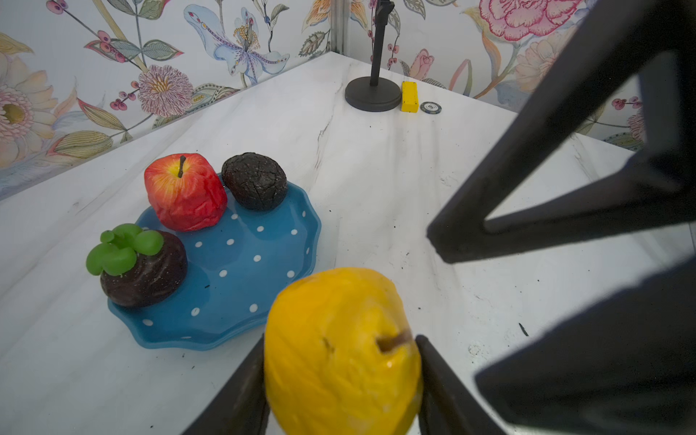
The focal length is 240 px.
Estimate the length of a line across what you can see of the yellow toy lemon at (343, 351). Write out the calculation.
True span ≈ 4.7 cm
Edges: (264, 351), (418, 351)
Span in the image = 418 − 264 = 154 px
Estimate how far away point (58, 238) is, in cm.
26.8
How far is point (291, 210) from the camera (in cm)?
28.5
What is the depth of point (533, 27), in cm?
45.3
